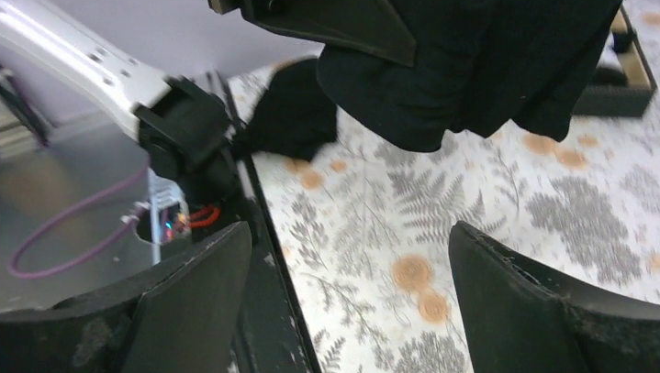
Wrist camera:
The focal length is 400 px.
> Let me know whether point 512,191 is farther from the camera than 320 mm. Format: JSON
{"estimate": true}
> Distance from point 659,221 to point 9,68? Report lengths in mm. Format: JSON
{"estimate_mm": 861}
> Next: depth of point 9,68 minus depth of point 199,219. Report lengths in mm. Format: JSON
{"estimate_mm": 125}
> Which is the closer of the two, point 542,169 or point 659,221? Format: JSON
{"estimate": "point 659,221"}
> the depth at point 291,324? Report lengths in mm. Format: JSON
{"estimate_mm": 379}
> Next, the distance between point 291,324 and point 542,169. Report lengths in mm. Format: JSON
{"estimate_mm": 326}
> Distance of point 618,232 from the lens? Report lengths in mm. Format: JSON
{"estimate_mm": 376}
